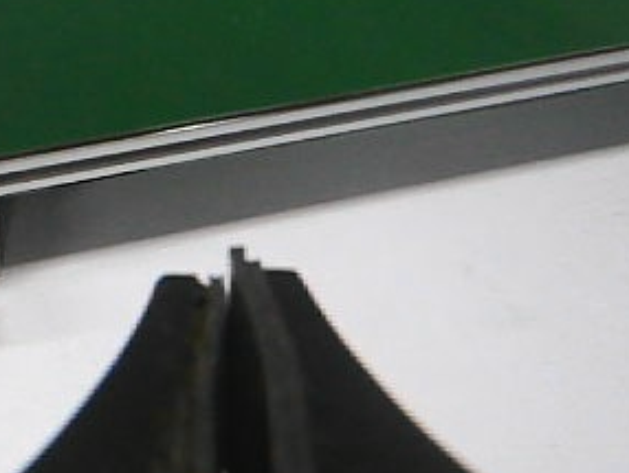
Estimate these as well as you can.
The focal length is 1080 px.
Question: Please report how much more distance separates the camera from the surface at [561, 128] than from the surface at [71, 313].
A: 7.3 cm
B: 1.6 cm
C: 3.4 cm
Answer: A

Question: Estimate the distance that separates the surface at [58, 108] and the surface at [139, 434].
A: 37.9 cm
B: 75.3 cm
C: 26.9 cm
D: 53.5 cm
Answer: C

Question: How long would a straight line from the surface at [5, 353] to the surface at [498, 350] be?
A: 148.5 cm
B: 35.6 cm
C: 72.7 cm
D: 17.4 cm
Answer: D

